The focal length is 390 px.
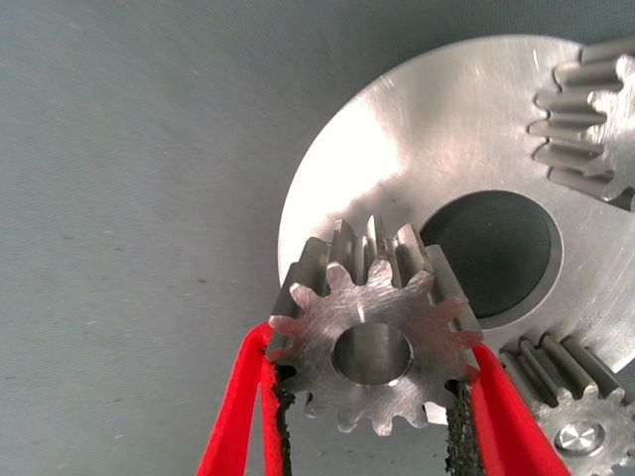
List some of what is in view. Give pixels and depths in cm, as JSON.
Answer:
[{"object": "shiny disc", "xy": [397, 149], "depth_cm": 11.4}]

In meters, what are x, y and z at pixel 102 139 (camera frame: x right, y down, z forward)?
(-0.071, -0.033, 0.123)

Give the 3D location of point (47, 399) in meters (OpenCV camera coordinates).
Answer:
(-0.117, 0.066, 0.161)

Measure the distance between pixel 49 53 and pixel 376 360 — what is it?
12.9 centimetres

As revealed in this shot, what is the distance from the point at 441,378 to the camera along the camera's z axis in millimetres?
76

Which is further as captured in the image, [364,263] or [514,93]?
[514,93]

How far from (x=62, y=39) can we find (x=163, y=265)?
0.076m

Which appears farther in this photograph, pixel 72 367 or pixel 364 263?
pixel 72 367

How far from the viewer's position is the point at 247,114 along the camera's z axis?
11.9 centimetres

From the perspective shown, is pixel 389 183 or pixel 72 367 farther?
pixel 72 367

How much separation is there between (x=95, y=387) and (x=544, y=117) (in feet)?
0.622

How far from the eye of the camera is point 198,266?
0.137m

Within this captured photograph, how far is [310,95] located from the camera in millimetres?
117

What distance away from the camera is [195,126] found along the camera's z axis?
0.121 meters

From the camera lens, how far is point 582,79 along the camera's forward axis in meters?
0.095

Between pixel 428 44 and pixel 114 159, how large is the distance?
104mm

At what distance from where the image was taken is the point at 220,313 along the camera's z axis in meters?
0.143

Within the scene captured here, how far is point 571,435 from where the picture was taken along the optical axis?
11.6 centimetres
